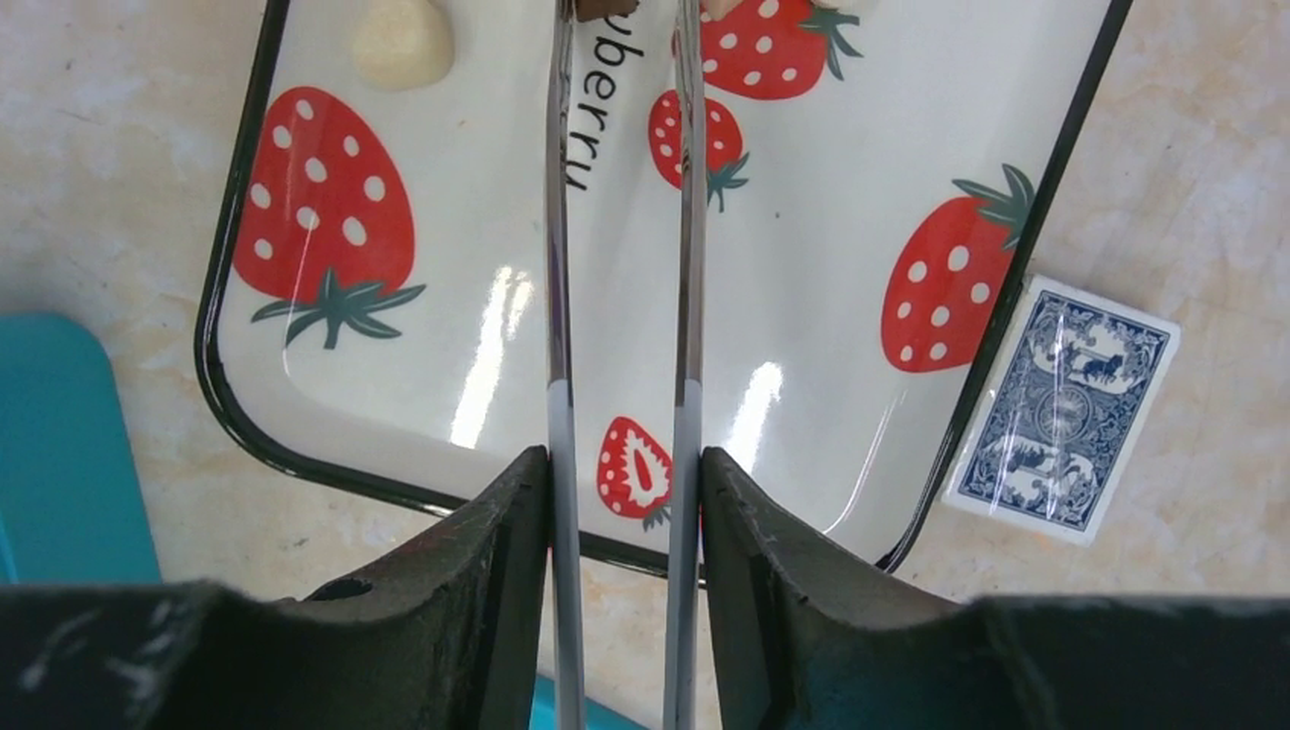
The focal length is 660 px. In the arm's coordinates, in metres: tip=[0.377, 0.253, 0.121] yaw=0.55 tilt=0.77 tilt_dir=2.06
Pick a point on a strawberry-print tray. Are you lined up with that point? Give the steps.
Strawberry-print tray: at (898, 110)
Where the gripper would land if lowered straight down: (617, 397)
Offset right in the picture ≈ 0.100 m
Offset up in the picture ≈ 0.104 m
Picture right, in the arm's axes = (cos(yaw), sin(yaw)) = (cos(0.55), sin(0.55)) = (0.853, 0.523)
Picture up, in the arm's axes = (-sin(yaw), cos(yaw)) = (-0.523, 0.853)
Move = offset right × picture right + offset up × picture up = 0.100 × (0.853, 0.523) + 0.104 × (-0.523, 0.853) = (0.031, 0.141) m
Goal = tip + move = (0.377, 0.253) + (0.031, 0.141) = (0.408, 0.394) m
Distance to move = √(0.031² + 0.141²) = 0.144 m
Lined up (within 0.02 m)? 0.144 ≥ 0.02, so no
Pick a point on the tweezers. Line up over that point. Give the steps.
Tweezers: at (683, 540)
Where the gripper would land if lowered straight down: (617, 397)
Offset right in the picture ≈ 0.012 m
Offset up in the picture ≈ -0.015 m
Picture right, in the arm's axes = (cos(yaw), sin(yaw)) = (cos(0.55), sin(0.55)) = (0.853, 0.523)
Picture up, in the arm's axes = (-sin(yaw), cos(yaw)) = (-0.523, 0.853)
Move = offset right × picture right + offset up × picture up = 0.012 × (0.853, 0.523) + (-0.015) × (-0.523, 0.853) = (0.018, -0.007) m
Goal = tip + move = (0.377, 0.253) + (0.018, -0.007) = (0.395, 0.246) m
Distance to move = √(0.018² + (-0.007)²) = 0.019 m
Lined up to begin with (within 0.02 m)? 0.019 < 0.02, so yes
